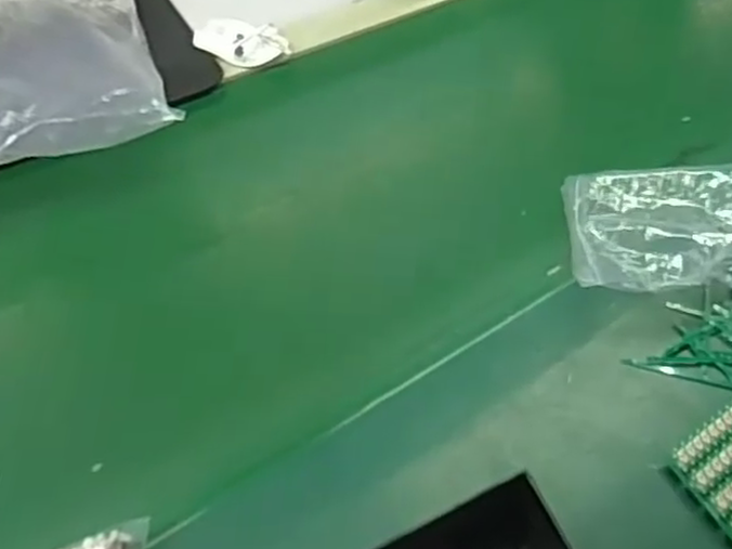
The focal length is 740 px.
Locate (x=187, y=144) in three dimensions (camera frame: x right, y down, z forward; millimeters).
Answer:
(-144, -118, 705)

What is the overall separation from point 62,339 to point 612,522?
0.436 metres

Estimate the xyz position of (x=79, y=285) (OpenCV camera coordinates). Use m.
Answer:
(-0.210, 0.002, 0.673)

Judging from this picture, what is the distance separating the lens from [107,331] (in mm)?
664

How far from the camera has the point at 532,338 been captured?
55.4cm

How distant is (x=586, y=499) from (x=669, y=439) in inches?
2.79

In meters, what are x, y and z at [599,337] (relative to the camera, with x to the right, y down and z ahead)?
(0.179, 0.049, 0.547)

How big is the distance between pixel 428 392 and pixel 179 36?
496mm

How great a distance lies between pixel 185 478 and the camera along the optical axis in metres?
0.630

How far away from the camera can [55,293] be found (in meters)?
0.672

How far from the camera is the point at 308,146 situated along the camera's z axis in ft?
2.331

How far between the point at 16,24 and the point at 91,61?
0.430 feet

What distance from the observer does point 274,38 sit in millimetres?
797

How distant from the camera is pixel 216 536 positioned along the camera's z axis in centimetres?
51.6

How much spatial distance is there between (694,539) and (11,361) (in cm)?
50.6

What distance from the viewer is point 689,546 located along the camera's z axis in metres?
0.455

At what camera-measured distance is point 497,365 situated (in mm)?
551
